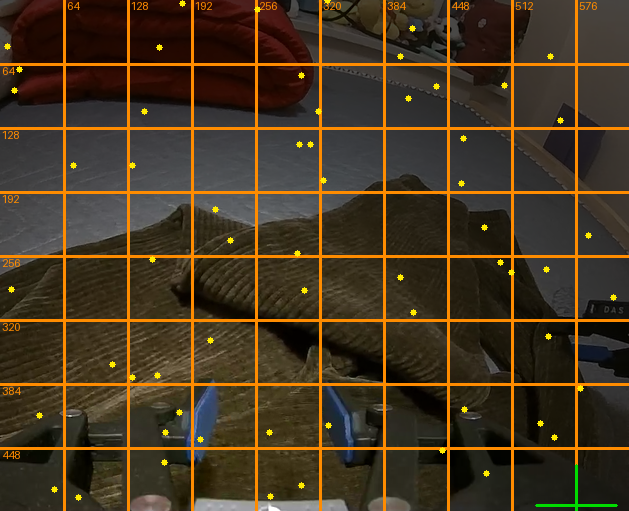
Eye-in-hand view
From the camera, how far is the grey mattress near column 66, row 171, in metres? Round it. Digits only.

0.45

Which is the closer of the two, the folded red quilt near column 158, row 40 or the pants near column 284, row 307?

pants

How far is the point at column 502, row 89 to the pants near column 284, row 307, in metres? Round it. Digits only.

1.58

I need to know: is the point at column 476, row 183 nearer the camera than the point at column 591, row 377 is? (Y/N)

N

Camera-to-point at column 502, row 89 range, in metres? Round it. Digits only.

1.44

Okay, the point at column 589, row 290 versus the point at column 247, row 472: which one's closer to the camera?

point at column 247, row 472

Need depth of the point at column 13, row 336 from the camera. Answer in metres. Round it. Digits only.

0.22

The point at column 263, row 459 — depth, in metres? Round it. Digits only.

0.23

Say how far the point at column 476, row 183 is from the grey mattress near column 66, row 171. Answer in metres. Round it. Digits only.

0.75

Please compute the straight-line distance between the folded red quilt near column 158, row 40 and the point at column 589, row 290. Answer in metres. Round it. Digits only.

0.87

